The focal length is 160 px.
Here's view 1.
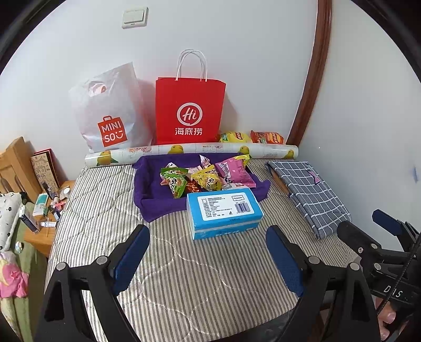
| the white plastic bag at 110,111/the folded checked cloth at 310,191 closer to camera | white plastic bag |
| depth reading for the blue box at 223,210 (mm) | 330 |
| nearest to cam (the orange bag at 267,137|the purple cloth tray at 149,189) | purple cloth tray |
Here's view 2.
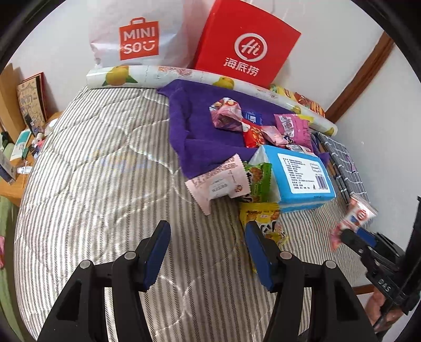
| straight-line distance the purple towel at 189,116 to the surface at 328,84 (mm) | 670 |
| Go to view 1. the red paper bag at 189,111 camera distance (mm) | 492 |
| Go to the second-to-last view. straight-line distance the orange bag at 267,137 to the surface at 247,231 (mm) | 504 |
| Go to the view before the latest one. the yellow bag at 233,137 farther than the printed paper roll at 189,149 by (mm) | 116 |
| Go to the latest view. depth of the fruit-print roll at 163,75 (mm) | 283 |
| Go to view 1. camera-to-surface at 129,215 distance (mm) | 358 |
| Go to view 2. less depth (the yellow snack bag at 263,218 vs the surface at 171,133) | yellow snack bag at 263,218 |
